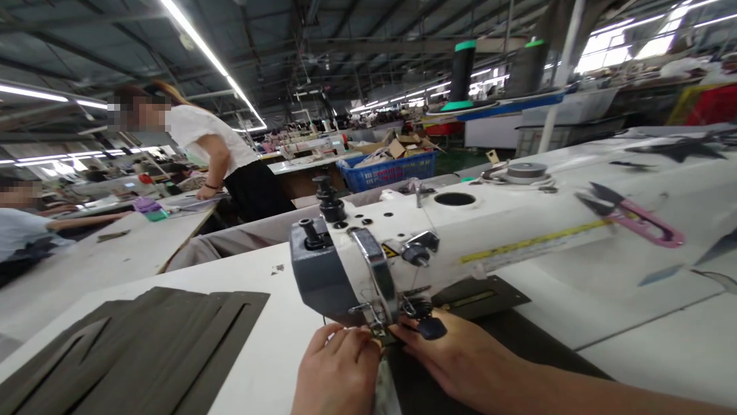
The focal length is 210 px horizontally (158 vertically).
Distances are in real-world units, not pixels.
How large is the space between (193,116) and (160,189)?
49.55 inches

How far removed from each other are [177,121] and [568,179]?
1.274 meters

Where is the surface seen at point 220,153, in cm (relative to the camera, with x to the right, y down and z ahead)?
(-70.2, -34.3, 94.2)

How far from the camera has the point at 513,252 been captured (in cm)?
17.7

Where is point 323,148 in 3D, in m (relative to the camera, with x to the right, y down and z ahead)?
(-0.391, -0.680, 1.807)

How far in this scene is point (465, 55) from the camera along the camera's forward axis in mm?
377

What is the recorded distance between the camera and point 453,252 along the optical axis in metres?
0.160

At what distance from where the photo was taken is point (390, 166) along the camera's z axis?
1399 mm

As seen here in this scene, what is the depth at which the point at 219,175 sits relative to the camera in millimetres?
1012

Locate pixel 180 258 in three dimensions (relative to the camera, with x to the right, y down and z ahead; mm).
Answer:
(-616, 224, 642)

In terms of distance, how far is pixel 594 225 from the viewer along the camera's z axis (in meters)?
0.188

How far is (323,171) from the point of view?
1945 mm

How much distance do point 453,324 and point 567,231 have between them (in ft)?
0.533

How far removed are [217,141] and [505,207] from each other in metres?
1.161

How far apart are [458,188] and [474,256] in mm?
79

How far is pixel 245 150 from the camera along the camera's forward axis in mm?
984

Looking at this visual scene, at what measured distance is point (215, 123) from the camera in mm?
916
